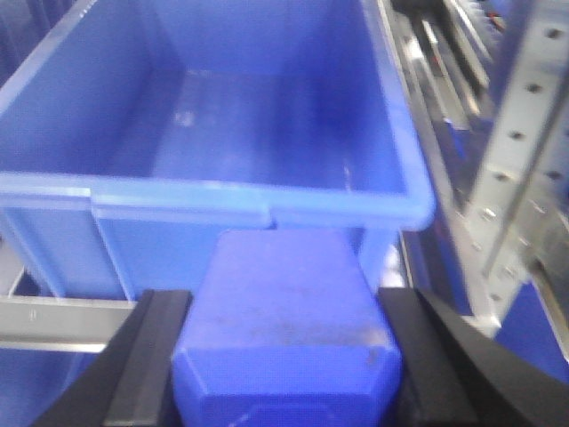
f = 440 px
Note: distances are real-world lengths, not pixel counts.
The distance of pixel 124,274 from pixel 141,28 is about 444 mm.
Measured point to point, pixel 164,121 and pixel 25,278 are 284 mm apart.
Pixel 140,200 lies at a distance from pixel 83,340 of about 230 mm.
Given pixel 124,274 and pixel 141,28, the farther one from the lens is pixel 141,28.
